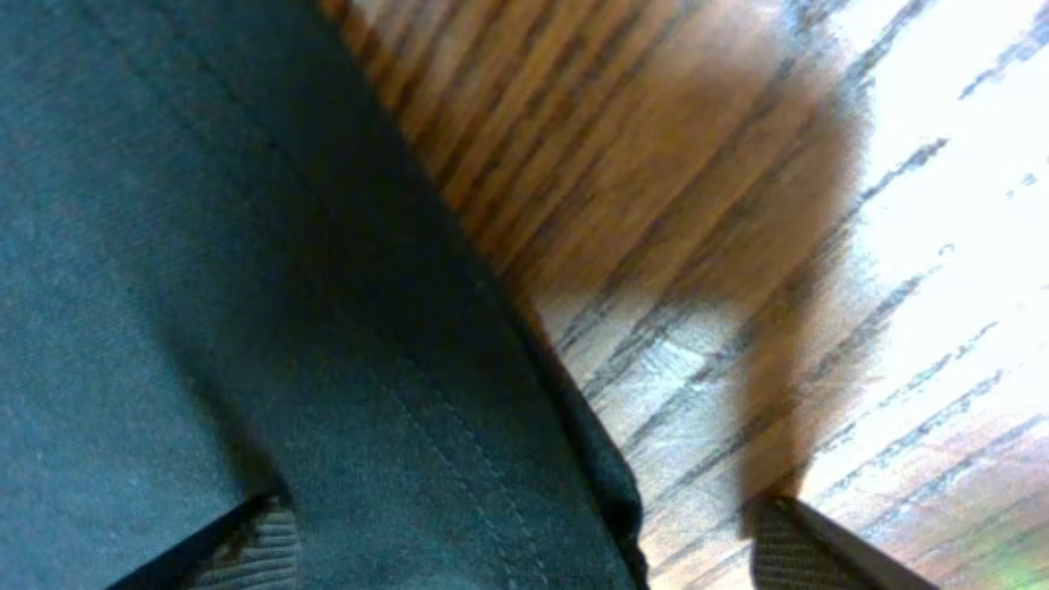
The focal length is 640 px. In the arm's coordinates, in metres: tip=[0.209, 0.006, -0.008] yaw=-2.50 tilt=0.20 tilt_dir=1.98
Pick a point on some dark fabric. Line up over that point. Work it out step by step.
Dark fabric: pixel (206, 324)
Going straight down, the gripper lands at: (521, 530)
Gap right in the picture ≈ -0.039 m
Gap up in the picture ≈ 0.035 m
Picture right, in the arm's axes = (cos(yaw), sin(yaw)) = (cos(-2.50), sin(-2.50)) = (-0.801, -0.598)
Picture up, in the arm's axes = (-sin(yaw), cos(yaw)) = (0.598, -0.801)
Move = gap right · picture right + gap up · picture up = -0.039 · (-0.801, -0.598) + 0.035 · (0.598, -0.801) = (0.052, -0.005) m
Target = tip + move = (0.209, 0.006) + (0.052, -0.005) = (0.261, 0.001) m
Length of the move = √(0.052² + (-0.005)²) = 0.052 m
Already lined up (within 0.02 m)? 0.052 ≥ 0.02, so no
